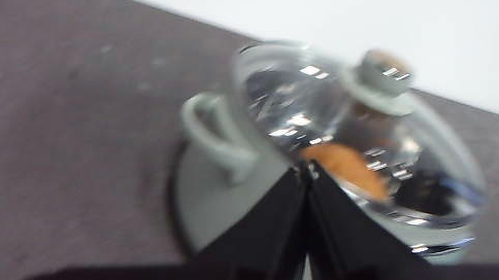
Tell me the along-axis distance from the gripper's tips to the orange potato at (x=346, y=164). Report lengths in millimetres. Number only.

226

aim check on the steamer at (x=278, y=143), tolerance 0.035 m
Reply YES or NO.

NO

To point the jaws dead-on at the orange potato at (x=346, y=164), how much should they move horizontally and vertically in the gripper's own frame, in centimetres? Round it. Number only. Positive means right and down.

3, 13

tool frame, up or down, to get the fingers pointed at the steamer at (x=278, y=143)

down

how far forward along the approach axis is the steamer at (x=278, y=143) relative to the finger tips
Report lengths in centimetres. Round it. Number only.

16

